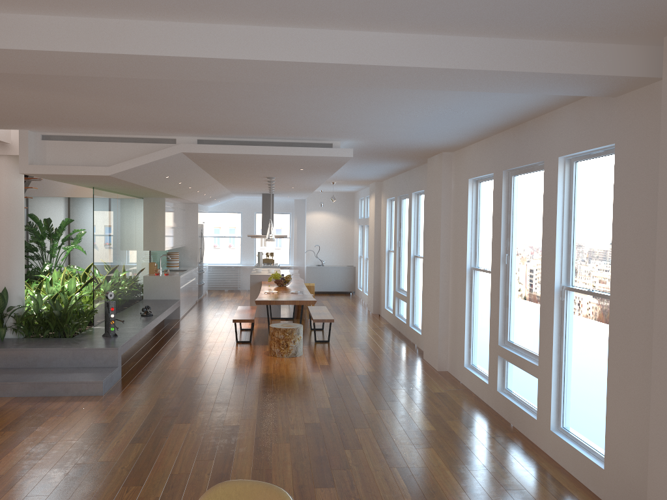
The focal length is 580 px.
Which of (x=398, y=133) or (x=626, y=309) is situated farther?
(x=398, y=133)

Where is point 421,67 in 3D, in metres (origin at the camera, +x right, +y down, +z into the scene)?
(0.47, -0.97, 3.08)

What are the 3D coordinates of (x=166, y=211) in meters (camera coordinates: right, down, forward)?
(-3.14, -0.73, 10.85)

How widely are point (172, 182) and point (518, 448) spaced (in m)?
5.71

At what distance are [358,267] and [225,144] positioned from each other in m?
8.95

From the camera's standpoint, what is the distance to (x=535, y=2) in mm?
2618

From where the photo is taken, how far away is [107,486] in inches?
153

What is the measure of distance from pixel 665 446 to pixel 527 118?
9.21 feet

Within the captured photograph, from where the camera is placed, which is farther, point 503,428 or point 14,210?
point 14,210

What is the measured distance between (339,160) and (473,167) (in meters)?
1.49

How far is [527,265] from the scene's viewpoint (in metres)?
5.13

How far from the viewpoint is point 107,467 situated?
419 centimetres

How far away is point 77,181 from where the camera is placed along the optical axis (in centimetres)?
693

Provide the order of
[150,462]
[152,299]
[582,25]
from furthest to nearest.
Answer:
[152,299], [150,462], [582,25]

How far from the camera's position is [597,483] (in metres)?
3.86

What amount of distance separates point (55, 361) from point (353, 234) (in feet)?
33.1

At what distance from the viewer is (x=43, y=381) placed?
19.3 feet

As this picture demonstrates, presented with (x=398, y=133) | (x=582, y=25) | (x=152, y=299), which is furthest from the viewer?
(x=152, y=299)

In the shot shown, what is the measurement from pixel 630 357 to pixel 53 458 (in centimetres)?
409

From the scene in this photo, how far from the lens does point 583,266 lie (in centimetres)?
427

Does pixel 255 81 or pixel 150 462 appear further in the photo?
pixel 150 462

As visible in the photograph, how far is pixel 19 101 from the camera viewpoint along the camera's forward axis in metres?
4.46

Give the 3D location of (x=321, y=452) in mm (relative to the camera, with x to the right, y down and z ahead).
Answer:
(-95, 1589, 4538)
